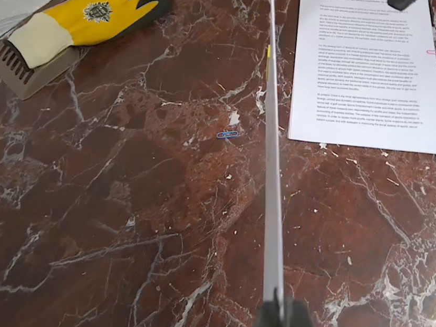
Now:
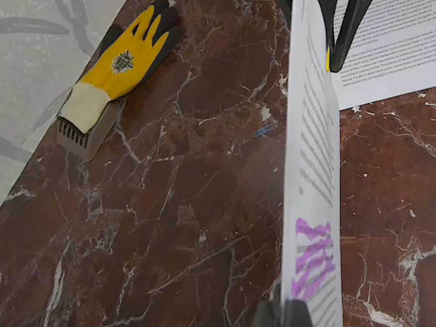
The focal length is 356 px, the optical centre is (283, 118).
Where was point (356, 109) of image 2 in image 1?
[322, 145]
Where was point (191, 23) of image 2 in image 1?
[183, 3]
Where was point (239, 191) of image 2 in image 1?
[184, 186]
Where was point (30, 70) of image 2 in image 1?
out of view
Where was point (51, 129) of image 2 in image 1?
out of view
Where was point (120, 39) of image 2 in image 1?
out of view
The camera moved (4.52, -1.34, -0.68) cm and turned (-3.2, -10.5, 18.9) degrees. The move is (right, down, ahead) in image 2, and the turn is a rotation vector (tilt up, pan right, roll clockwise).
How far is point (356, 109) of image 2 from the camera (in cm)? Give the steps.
Match in image 1: (322, 145)
Lens distortion: small
Without the rotation = (322, 145) rotated by (3.2, 10.5, -18.9) degrees = (393, 100)
Parallax in x = 393 - 356 = 37 px
Pixels from centre = 393 - 283 = 110 px
Depth = (focal length * move right - pixels from centre * move ahead) / parallax = (356 * 4.52 - 110 * (-0.68)) / 37 = (1609.12 - (-74.8)) / 37 = 1683.92 / 37 = 45.5 cm
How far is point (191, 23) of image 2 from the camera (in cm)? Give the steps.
Match in image 1: (183, 3)
Lens distortion: small, but non-square pixels can throw off triangulation
Depth by eye: about 60.2 cm
